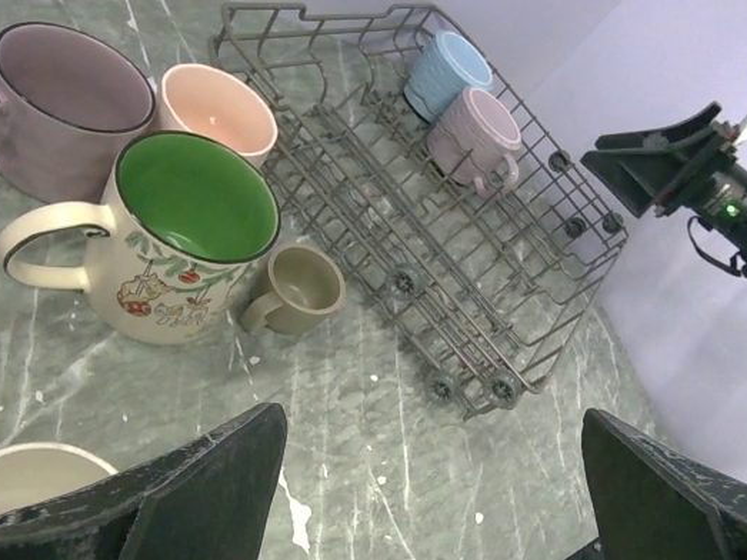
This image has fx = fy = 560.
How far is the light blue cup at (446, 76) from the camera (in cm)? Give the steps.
Actual span ≈ 11.6 cm
Edge pixels: (414, 109), (475, 48)
Apparent span = √((475 − 414)² + (109 − 48)²) = 86 px
Depth = focal length × actual span / apparent span = 560 × 11.6 / 86 = 75.5 cm
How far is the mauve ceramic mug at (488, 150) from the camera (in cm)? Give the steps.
Actual span ≈ 11.8 cm
Edge pixels: (443, 114), (517, 173)
Apparent span = √((517 − 443)² + (173 − 114)²) = 95 px
Depth = focal length × actual span / apparent span = 560 × 11.8 / 95 = 69.6 cm
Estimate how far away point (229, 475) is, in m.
0.11
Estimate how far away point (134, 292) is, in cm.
34.8
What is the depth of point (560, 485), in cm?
60.5
